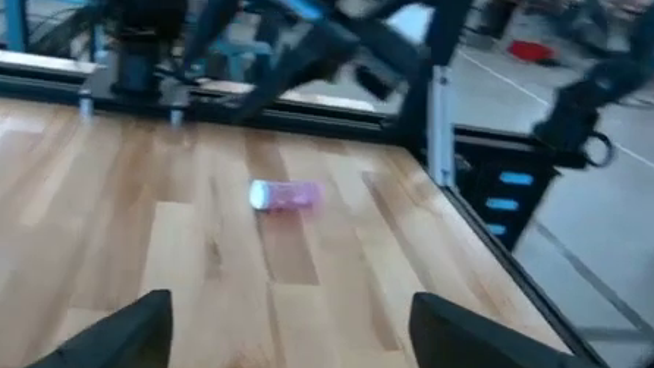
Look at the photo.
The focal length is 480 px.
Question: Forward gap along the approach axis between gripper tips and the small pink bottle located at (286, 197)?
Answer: 33.3 centimeters

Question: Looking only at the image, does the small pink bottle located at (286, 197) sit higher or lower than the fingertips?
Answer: higher

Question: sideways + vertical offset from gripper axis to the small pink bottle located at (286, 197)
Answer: right 1.5 centimeters / down 6.5 centimeters

